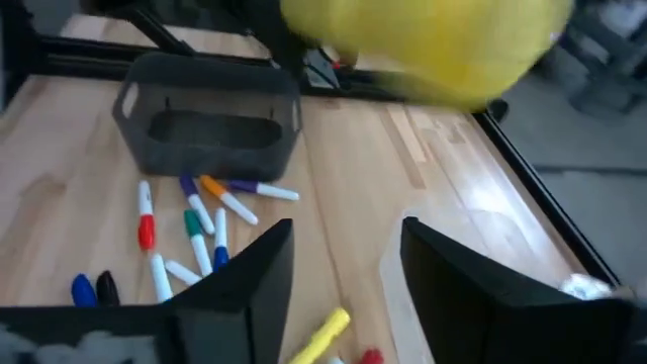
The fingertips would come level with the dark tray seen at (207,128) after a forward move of 35.1cm.
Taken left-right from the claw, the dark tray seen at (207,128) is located 16.8cm to the left.
